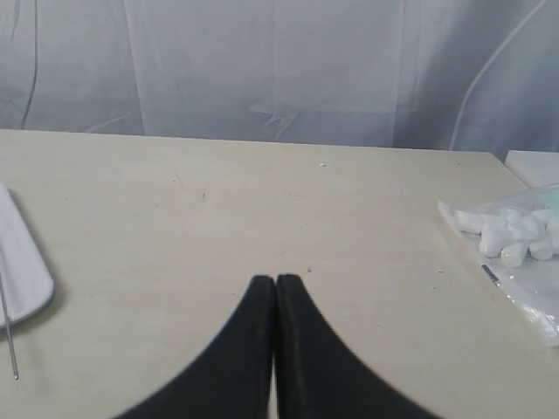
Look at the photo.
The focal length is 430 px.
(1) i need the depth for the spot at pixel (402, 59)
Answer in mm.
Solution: 742 millimeters
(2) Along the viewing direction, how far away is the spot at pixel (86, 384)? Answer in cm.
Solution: 30.5 centimeters
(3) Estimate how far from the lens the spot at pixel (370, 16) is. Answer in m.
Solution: 0.708 meters
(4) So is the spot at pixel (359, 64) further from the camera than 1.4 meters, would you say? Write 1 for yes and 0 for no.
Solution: 0
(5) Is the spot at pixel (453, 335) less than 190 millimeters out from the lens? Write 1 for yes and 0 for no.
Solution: 0
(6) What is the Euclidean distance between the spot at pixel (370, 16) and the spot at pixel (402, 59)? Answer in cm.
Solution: 9.3 centimeters
